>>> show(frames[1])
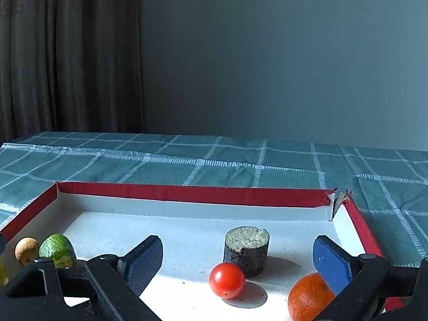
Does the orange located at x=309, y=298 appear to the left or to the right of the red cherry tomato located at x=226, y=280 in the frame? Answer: Right.
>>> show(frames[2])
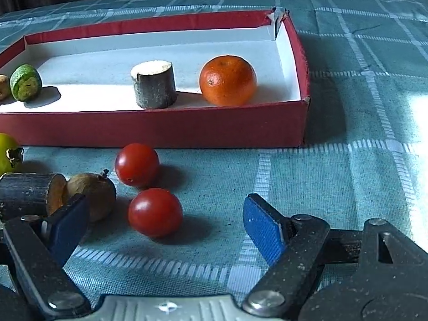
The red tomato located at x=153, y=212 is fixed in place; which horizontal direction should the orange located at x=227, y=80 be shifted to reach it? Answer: Left.
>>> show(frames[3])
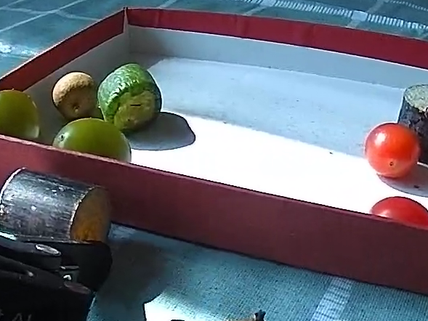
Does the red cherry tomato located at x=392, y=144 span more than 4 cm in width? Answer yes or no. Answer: No.
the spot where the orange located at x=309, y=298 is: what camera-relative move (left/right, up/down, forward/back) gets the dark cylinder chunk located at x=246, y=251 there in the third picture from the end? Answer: Right 3.8 cm, then down 2.1 cm, then back 4.3 cm.
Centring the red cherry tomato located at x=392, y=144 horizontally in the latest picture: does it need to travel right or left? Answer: Left.
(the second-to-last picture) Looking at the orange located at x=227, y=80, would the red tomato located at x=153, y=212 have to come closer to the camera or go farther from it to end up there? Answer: Farther.
